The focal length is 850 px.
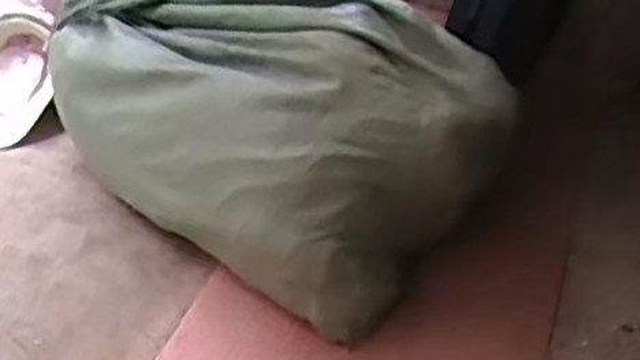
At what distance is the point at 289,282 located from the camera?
1181mm

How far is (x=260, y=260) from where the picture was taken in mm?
1197

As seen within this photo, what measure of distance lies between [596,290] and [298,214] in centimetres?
57.7

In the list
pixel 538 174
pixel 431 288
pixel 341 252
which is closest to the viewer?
pixel 341 252

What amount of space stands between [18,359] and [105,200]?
1.142 feet

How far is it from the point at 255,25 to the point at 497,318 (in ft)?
1.902

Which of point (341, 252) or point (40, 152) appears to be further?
point (40, 152)

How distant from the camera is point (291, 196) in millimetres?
1157

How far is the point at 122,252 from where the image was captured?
1331 millimetres

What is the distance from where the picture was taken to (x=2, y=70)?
1544 mm

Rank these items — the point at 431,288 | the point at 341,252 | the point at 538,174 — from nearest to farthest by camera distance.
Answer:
the point at 341,252 → the point at 431,288 → the point at 538,174

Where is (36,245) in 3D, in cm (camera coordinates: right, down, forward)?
(-45.0, 10.3, 130.7)

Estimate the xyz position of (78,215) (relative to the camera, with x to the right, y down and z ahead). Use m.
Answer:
(-0.400, 0.058, 1.375)

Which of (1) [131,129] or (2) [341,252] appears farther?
(1) [131,129]

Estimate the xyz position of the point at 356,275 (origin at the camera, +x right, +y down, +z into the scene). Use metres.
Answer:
(0.050, 0.132, 1.169)

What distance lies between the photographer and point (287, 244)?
1181mm

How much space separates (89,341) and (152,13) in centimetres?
54.8

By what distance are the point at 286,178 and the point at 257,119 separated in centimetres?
9.3

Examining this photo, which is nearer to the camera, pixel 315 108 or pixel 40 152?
pixel 315 108

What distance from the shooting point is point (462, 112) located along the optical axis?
1.229 metres

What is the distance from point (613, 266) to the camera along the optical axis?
1.486 meters

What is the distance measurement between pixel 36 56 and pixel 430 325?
0.885 metres

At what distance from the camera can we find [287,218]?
117.1 centimetres
